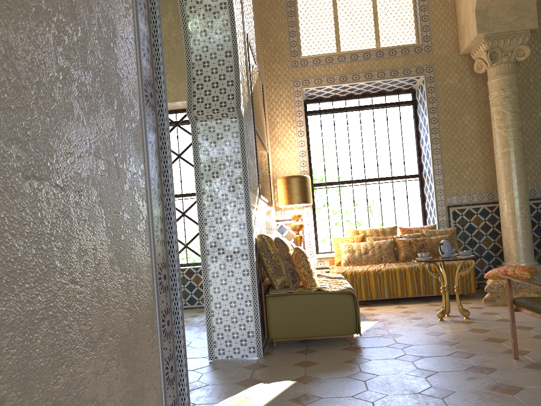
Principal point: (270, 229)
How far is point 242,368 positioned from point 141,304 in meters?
3.71

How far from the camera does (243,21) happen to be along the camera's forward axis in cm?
728

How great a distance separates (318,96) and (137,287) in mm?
10466

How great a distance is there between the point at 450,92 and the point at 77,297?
10856 millimetres

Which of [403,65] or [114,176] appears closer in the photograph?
[114,176]

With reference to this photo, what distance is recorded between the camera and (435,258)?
296 inches

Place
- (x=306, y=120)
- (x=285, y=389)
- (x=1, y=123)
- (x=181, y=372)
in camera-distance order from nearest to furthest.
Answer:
1. (x=1, y=123)
2. (x=181, y=372)
3. (x=285, y=389)
4. (x=306, y=120)

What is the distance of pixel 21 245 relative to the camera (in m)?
1.25

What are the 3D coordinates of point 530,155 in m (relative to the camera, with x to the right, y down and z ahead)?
(5.85, -1.67, 10.54)

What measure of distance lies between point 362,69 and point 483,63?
2584mm

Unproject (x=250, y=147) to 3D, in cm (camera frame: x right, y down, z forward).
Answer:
(-29, -117, 676)

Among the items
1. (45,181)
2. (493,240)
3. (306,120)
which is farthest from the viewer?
(306,120)

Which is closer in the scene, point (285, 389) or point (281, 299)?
point (285, 389)

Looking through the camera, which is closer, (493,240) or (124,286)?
(124,286)

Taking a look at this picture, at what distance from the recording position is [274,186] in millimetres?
11009

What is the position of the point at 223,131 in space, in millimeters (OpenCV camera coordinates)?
(-605, -1258, 6056)

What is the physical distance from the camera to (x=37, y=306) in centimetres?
130

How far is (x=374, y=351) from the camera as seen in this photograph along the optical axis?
19.2 ft

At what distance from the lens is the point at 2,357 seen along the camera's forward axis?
1.14 m

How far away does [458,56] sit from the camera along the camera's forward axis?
35.1 feet

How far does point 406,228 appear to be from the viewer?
10608 millimetres

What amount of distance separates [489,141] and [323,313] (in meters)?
6.82

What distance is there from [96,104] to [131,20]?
695 millimetres
